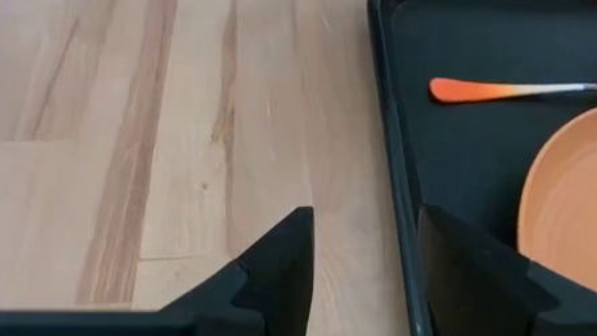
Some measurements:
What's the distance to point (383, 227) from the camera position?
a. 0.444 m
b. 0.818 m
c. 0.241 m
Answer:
c. 0.241 m
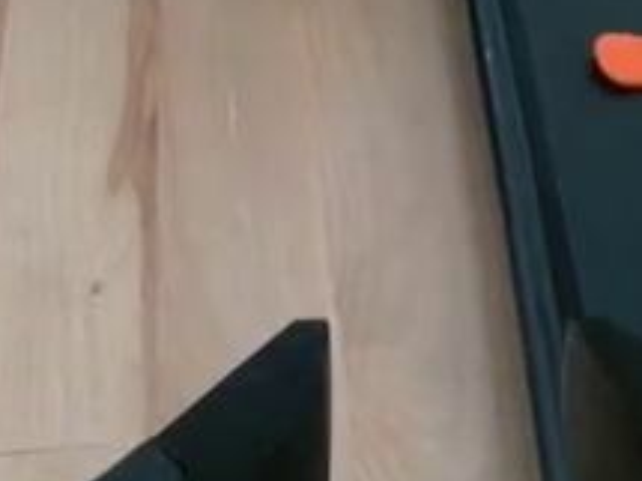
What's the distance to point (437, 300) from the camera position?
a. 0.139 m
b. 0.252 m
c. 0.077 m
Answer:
b. 0.252 m
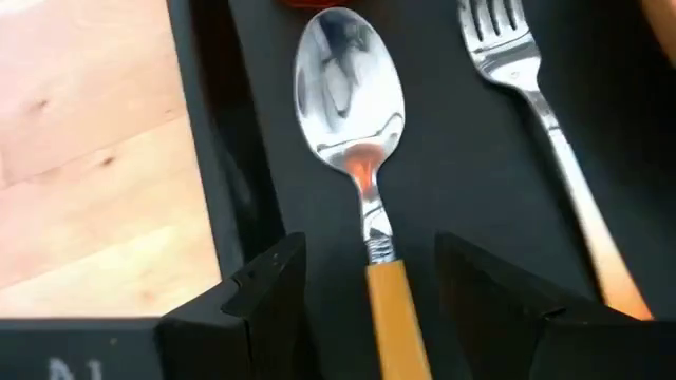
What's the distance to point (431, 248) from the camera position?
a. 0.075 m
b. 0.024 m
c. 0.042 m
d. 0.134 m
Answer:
d. 0.134 m
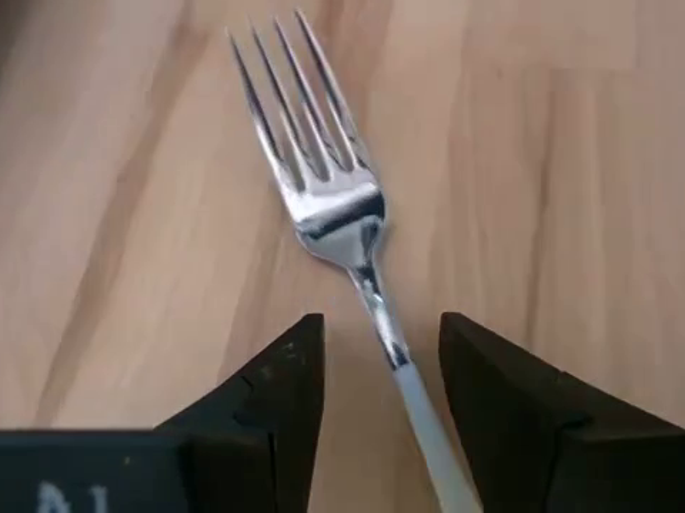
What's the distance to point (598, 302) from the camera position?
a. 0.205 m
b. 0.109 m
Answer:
b. 0.109 m
